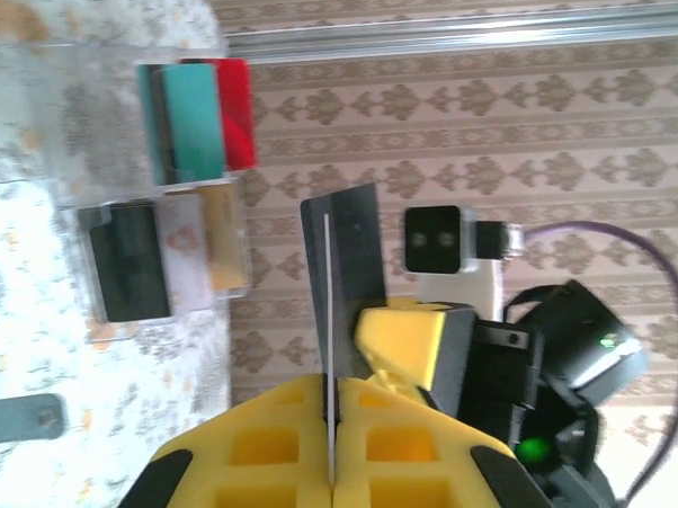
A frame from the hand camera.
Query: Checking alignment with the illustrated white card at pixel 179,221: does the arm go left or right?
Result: Left.
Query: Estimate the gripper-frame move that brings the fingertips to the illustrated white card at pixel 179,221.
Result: Left: 10.8 cm, down: 5.8 cm and forward: 22.7 cm.
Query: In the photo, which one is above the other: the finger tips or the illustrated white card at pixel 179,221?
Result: The illustrated white card at pixel 179,221.
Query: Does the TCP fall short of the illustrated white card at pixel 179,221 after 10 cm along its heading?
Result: Yes.
